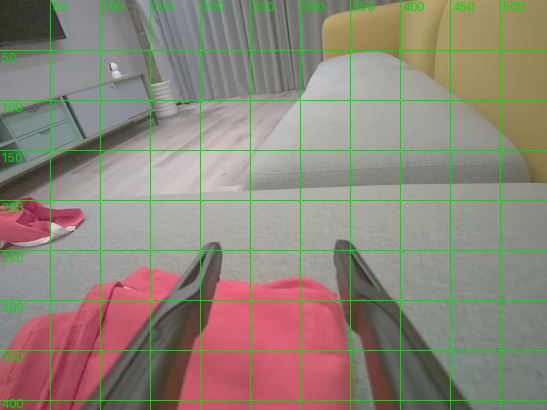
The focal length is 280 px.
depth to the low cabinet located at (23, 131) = 1.77 m.
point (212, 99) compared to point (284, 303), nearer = Point (284, 303).
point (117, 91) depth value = 2.49 m.
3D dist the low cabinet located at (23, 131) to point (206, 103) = 2.23 m.
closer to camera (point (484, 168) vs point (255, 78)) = Point (484, 168).
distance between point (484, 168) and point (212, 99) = 3.86 m.
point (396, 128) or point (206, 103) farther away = Point (206, 103).
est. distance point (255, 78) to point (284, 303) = 3.79 m.
